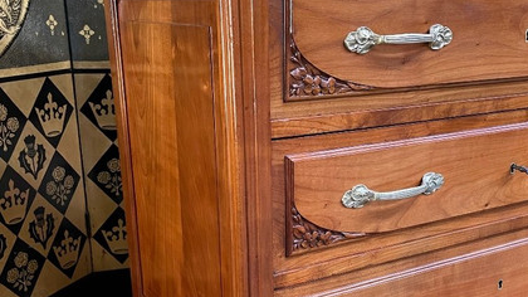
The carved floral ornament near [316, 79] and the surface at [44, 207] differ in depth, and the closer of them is the carved floral ornament near [316, 79].
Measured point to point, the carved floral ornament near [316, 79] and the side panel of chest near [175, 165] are 0.29 metres apart.
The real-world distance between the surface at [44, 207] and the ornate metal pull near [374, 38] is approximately 1.01 metres.
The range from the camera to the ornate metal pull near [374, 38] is 1.27 metres.
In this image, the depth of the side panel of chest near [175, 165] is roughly 1.44 metres.
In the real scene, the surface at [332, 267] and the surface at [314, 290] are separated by 0.04 metres, point to point.
